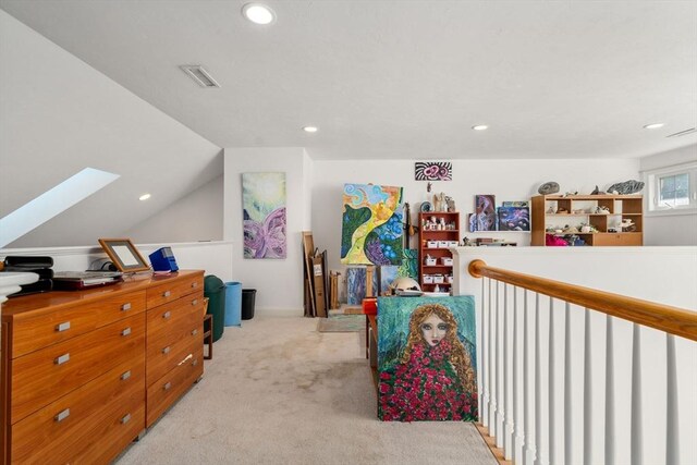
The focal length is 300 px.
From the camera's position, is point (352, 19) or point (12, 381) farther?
point (352, 19)

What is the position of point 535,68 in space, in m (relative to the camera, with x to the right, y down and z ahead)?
(1.40, -1.24, 2.23)

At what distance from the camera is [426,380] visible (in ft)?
6.13

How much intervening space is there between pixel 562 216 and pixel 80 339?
6.07 metres

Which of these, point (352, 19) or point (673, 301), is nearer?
point (352, 19)

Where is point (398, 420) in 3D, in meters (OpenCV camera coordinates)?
(0.32, 1.20, 1.90)

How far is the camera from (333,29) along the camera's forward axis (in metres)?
1.81

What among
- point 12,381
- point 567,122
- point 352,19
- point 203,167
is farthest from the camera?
point 203,167

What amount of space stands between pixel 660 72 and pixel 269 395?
12.7 feet

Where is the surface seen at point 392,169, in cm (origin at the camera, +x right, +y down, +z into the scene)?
(76, -109, 514)

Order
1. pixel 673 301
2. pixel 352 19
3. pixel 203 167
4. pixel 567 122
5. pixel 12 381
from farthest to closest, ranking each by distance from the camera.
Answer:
1. pixel 203 167
2. pixel 567 122
3. pixel 673 301
4. pixel 352 19
5. pixel 12 381

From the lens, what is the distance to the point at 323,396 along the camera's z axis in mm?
2184

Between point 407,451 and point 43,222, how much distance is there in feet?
15.2

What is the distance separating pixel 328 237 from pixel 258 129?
215cm

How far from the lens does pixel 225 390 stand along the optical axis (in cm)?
227

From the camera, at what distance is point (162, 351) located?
188cm

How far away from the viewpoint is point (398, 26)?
1781 mm

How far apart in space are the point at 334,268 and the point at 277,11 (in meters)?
3.88

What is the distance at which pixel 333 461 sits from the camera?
158 cm

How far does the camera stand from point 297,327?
12.5 ft

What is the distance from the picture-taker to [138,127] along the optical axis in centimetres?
306

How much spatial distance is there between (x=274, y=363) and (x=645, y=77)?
394 cm

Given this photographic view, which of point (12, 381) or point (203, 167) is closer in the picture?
point (12, 381)
